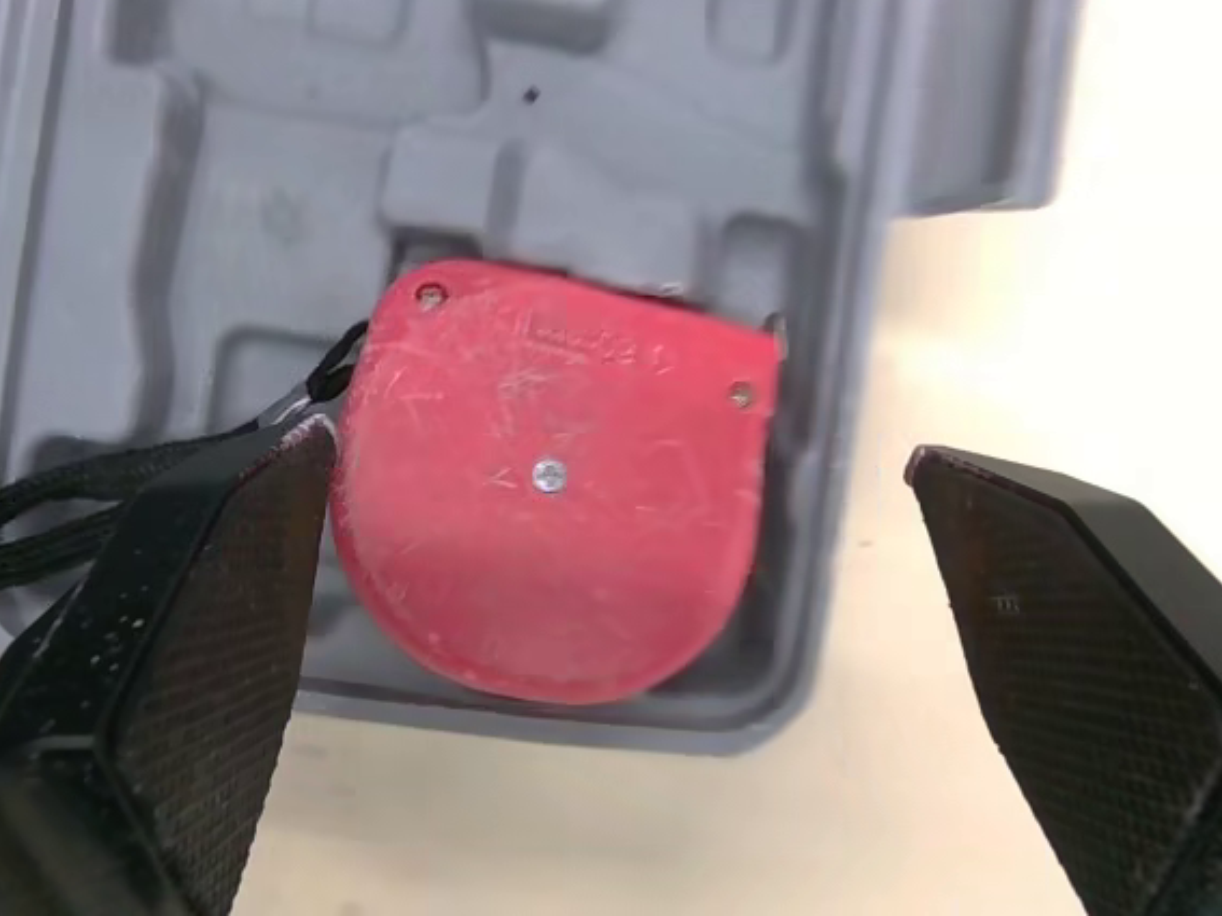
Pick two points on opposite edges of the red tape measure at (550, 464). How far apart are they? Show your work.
Actual size ≈ 5.5 cm
Endpoints: (512, 697), (581, 281)
Size in the image = √((581 − 512)² + (697 − 281)²) = 422 px
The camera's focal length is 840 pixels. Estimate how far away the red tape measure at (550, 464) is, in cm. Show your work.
Distance = focal length × actual size / size in the image = 840 × 5.5 / 422 = 10.9 cm
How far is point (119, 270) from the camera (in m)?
0.118
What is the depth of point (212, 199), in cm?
12.2
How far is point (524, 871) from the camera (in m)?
0.135
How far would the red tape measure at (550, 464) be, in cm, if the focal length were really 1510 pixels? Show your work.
Distance = focal length × actual size / size in the image = 1510 × 5.5 / 422 = 19.7 cm
